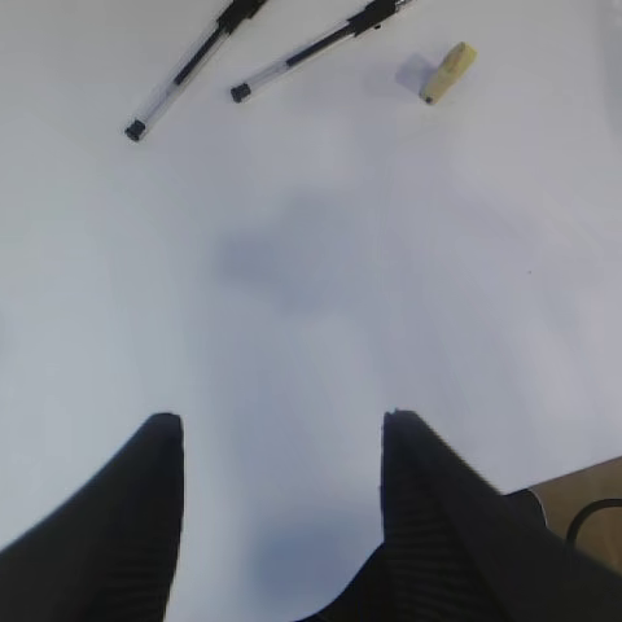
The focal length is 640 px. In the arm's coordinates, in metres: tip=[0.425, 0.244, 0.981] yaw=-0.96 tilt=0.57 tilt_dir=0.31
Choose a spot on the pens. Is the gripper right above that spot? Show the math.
Pens: at (309, 53)
Spot straight below the gripper: (201, 423)
Error right in the image ≈ 0.056 m
Error up in the image ≈ 0.209 m
Image right, in the arm's axes = (cos(yaw), sin(yaw)) = (cos(-0.96), sin(-0.96)) = (0.574, -0.819)
Image up, in the arm's axes = (-sin(yaw), cos(yaw)) = (0.819, 0.574)
Move = error right * image right + error up * image up = 0.056 * (0.574, -0.819) + 0.209 * (0.819, 0.574) = (0.203, 0.074) m
Goal = tip + move = (0.425, 0.244) + (0.203, 0.074) = (0.628, 0.318) m
Distance to move = sqrt(0.203^2 + 0.074^2) = 0.216 m
Lined up (within 0.02 m)? 0.216 >= 0.02, so no
